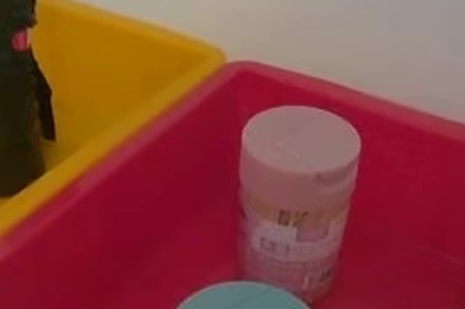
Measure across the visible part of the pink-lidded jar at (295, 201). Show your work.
Physical size ≈ 4.6 cm
Endpoints: (240, 193), (348, 209)
Apparent size = sqrt((348 - 240)^2 + (209 - 193)^2) = 109 px
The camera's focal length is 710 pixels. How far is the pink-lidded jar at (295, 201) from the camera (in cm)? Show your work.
Distance = focal length * physical size / apparent size = 710 * 4.6 / 109 = 30.0 cm
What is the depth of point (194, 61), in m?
0.387
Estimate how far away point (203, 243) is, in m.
0.364
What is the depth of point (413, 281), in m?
0.345
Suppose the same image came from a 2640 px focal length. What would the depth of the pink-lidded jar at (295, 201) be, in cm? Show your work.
Distance = focal length * physical size / apparent size = 2640 * 4.6 / 109 = 111.4 cm
